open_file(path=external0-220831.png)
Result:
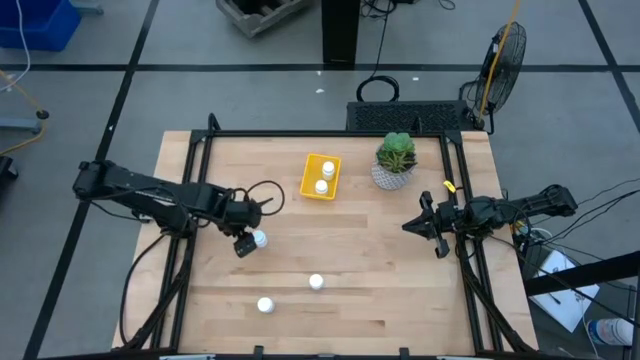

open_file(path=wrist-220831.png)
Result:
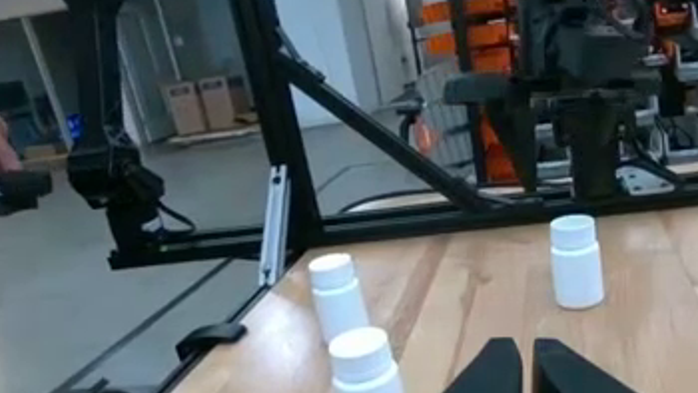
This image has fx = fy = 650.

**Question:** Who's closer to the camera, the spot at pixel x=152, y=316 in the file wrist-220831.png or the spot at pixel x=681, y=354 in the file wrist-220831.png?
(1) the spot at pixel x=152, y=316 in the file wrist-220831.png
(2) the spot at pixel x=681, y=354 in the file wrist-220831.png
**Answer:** 2

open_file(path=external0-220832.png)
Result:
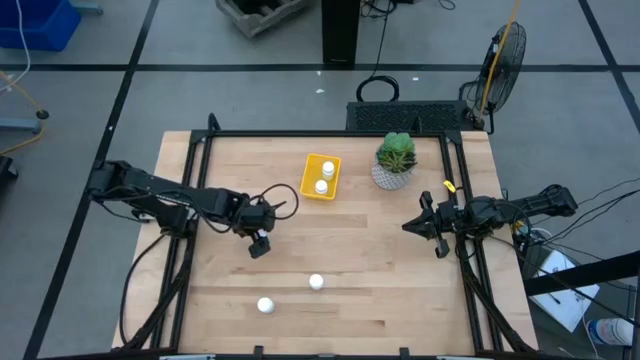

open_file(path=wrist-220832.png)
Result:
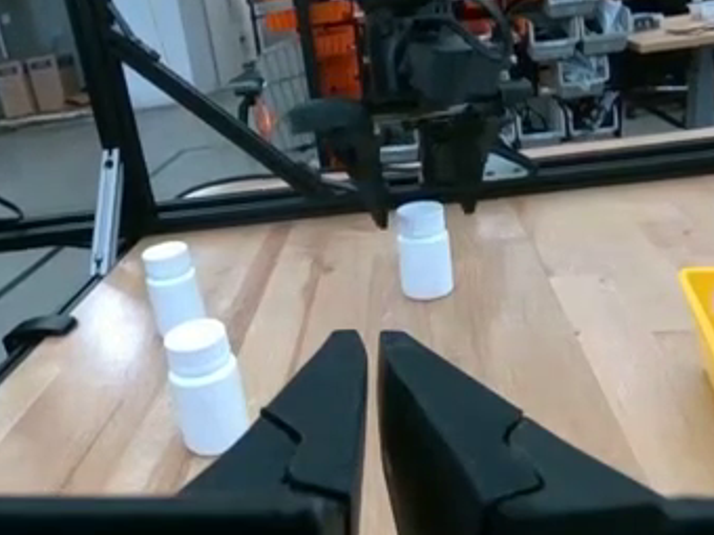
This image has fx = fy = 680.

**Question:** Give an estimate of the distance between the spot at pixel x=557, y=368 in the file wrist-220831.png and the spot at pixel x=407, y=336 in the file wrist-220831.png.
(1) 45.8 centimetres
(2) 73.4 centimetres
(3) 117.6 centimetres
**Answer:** 1

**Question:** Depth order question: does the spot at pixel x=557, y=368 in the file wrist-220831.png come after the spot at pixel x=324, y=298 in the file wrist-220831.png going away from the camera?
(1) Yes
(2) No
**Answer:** 2

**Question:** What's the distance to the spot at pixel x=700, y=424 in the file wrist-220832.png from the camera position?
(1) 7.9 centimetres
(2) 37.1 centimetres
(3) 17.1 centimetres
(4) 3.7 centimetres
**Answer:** 2

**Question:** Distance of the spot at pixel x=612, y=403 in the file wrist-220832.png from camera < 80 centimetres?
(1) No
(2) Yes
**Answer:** 2

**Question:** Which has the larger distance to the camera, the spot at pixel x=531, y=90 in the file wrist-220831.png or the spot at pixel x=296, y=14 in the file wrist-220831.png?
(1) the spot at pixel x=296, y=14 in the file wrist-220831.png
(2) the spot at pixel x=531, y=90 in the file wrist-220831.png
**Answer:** 1

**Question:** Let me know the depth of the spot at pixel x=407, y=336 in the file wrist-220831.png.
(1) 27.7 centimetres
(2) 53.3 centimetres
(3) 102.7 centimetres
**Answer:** 2

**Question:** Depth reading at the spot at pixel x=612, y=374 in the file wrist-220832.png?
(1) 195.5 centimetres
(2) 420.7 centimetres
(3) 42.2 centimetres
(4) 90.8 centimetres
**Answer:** 3

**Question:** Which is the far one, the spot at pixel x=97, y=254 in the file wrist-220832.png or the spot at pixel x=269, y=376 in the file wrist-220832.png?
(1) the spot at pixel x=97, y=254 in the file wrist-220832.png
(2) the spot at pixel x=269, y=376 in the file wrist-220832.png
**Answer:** 1

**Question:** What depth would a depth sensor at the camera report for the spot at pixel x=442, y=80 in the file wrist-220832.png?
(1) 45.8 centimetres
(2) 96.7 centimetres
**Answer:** 1

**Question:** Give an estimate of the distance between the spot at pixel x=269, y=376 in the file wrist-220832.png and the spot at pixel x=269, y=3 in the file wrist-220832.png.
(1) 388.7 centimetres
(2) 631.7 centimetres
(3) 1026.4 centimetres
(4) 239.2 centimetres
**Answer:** 4

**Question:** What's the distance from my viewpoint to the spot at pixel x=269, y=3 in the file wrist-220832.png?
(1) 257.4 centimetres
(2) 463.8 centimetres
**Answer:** 1

